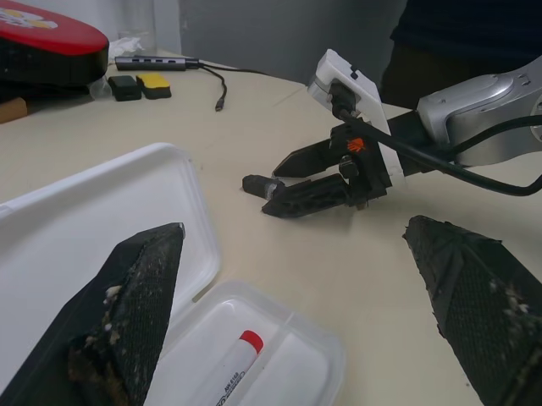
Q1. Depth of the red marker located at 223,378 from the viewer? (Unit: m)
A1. About 0.175 m

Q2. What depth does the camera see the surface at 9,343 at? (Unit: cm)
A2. About 13.4 cm

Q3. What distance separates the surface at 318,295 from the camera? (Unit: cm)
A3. About 22.6 cm

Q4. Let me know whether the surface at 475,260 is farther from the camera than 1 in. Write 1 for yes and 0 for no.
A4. 1

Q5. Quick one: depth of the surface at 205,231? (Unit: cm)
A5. About 20.9 cm

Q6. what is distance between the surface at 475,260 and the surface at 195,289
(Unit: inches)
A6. About 6.8 in

